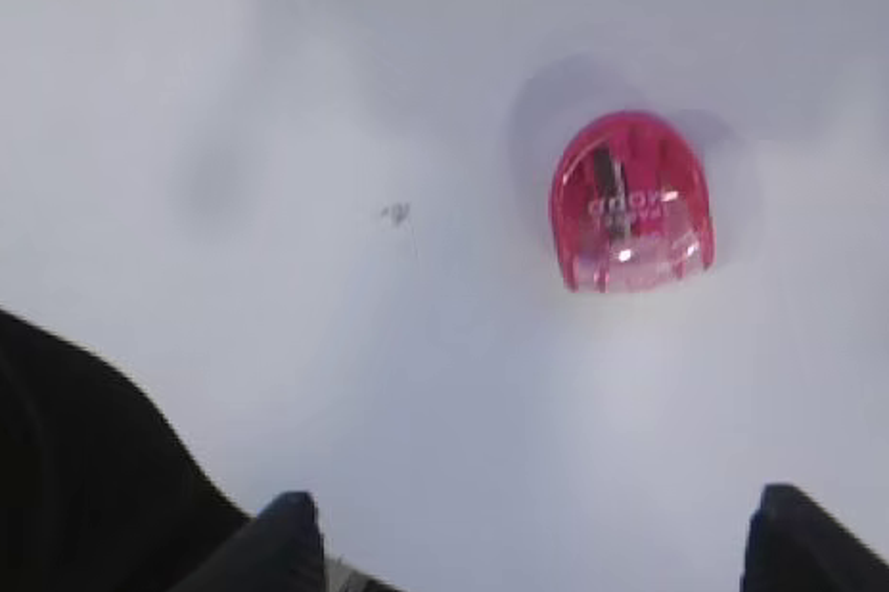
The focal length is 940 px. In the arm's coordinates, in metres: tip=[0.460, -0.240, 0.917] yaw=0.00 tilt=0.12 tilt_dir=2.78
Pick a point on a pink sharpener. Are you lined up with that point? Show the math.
Pink sharpener: at (629, 204)
Spot straight below the gripper: (570, 260)
Error right in the image ≈ 0.013 m
Error up in the image ≈ 0.013 m
Image right, in the arm's axes = (cos(yaw), sin(yaw)) = (cos(0.00), sin(0.00)) = (1.000, 0.000)
Image up, in the arm's axes = (-sin(yaw), cos(yaw)) = (0.000, 1.000)
Move = error right · image right + error up · image up = 0.013 · (1.000, 0.000) + 0.013 · (0.000, 1.000) = (0.013, 0.013) m
Target = tip + move = (0.460, -0.240) + (0.013, 0.013) = (0.473, -0.227) m
Distance to move = √(0.013² + 0.013²) = 0.018 m
Lined up (within 0.02 m)? 0.018 < 0.02, so yes
